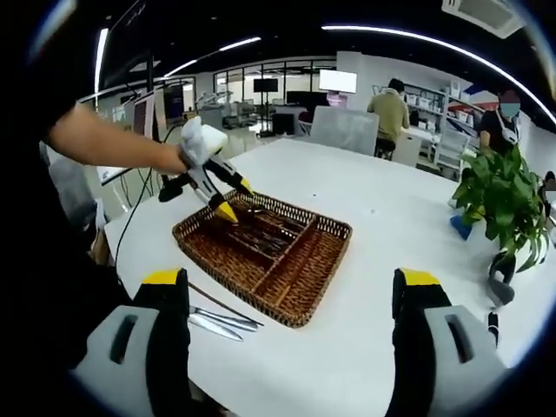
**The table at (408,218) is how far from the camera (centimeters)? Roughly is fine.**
It's 50 centimeters away.

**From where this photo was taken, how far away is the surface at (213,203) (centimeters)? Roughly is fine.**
I'd say 32 centimeters.

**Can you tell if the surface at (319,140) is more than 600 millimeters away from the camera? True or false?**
true

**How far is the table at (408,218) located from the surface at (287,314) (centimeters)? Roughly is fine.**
roughly 49 centimeters

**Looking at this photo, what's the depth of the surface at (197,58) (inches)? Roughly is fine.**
161 inches.

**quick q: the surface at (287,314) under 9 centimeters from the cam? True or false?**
false

